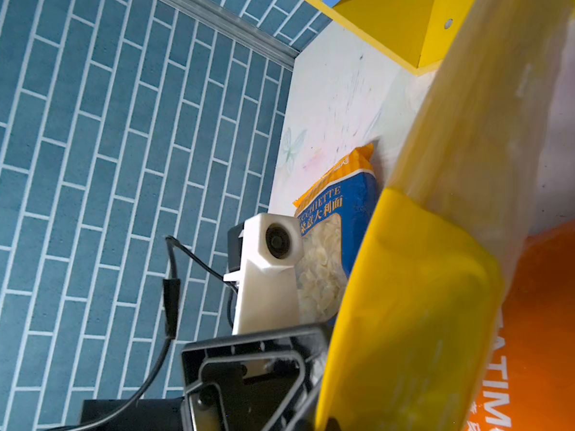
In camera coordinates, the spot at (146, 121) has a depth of 27.2 inches.
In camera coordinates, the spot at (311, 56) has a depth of 27.4 inches.
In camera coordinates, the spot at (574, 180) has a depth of 8.6 inches.
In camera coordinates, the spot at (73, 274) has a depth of 24.4 inches.
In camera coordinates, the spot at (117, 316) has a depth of 25.4 inches.
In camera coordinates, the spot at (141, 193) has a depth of 26.7 inches.
